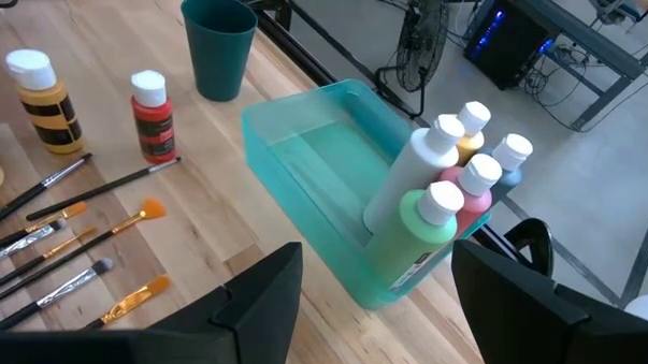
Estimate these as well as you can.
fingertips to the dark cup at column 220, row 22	6.8 in to the left; 4.1 in up; 15.0 in forward
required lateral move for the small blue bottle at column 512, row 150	right
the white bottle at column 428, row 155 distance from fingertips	8.5 in
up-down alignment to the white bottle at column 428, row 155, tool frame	0.8 in down
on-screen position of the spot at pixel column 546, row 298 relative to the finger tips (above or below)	below
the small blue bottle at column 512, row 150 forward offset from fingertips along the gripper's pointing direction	8.2 in
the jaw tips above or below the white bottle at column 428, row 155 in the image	below
